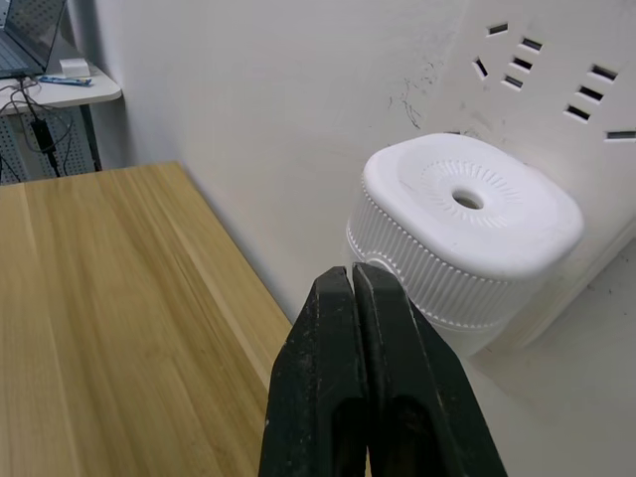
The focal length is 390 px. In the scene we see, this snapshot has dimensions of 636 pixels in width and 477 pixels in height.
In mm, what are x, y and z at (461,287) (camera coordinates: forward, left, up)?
(87, -32, -11)

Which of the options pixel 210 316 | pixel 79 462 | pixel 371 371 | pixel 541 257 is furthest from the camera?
pixel 210 316

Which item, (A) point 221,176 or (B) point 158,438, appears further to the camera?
(A) point 221,176

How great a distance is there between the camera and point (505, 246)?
0.090 metres

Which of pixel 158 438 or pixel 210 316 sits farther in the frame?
pixel 210 316

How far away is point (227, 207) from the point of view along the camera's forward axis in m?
0.452

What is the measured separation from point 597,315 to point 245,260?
0.332m

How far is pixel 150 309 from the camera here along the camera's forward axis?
0.345 meters

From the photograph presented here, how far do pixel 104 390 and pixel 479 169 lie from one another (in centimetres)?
29.5

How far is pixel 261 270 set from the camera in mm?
415

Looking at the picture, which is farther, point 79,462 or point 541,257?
point 79,462

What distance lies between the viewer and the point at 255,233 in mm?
405

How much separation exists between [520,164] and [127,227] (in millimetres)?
411

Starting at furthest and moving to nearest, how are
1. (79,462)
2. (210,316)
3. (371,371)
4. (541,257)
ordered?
(210,316)
(79,462)
(541,257)
(371,371)

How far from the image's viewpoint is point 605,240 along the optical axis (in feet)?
0.355

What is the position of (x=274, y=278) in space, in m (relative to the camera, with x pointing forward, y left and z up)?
(0.396, 0.044, -0.042)

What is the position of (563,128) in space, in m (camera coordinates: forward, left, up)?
(0.112, -0.071, 0.031)

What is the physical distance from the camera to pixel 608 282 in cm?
12.2

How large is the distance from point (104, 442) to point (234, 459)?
8.6cm

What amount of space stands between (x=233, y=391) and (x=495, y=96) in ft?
0.875

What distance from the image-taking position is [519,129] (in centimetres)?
12.2

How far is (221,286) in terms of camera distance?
38.0cm
